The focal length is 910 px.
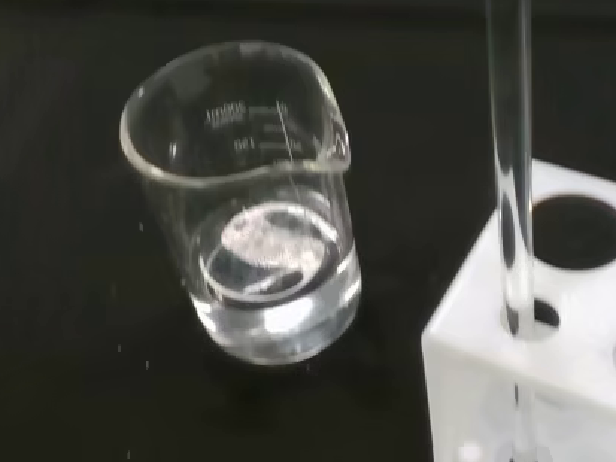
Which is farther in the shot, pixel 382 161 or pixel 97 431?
pixel 382 161

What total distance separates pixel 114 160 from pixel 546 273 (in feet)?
0.811

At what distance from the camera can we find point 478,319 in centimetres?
23.1

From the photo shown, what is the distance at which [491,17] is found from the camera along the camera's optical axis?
15.7 centimetres

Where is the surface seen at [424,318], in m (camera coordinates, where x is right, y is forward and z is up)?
(0.044, 0.344, -0.033)

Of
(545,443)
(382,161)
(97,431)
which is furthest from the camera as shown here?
(382,161)

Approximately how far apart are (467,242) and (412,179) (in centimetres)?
4.3

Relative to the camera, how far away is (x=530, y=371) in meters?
0.220

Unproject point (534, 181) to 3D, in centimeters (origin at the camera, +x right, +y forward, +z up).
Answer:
(6.6, 26.0, 1.5)

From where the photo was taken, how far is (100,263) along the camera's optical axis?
1.271 ft

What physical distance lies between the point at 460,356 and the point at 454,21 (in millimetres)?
272

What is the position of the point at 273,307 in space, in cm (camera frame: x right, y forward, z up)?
(-1.2, 32.3, -2.7)

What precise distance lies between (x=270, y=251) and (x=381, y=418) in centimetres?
7.1

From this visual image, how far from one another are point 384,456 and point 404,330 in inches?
2.06

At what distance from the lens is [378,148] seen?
408 mm

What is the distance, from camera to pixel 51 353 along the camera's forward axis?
0.360 m

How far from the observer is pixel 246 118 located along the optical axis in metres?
0.329

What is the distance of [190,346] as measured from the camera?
1.155 ft

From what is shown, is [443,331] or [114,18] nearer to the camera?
[443,331]

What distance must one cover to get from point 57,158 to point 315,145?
0.163 m

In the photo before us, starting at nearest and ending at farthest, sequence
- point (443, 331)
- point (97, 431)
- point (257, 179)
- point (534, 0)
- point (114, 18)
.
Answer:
point (443, 331) → point (257, 179) → point (97, 431) → point (534, 0) → point (114, 18)

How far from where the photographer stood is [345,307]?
0.339m

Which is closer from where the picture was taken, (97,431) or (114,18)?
(97,431)
